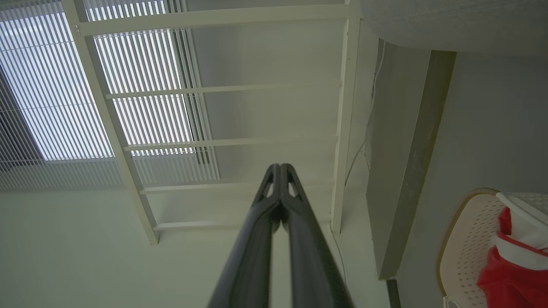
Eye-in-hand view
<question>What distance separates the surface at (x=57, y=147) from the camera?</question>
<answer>105.0cm</answer>
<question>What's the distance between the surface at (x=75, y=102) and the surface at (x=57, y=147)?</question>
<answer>31.7cm</answer>
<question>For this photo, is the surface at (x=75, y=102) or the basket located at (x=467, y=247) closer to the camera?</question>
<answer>The basket located at (x=467, y=247)</answer>
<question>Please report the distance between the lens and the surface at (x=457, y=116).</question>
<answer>52.5cm</answer>
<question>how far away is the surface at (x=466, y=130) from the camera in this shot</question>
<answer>50.1cm</answer>
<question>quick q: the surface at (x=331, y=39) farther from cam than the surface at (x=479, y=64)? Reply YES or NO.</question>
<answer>YES</answer>
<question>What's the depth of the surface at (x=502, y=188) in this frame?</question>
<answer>41.5cm</answer>
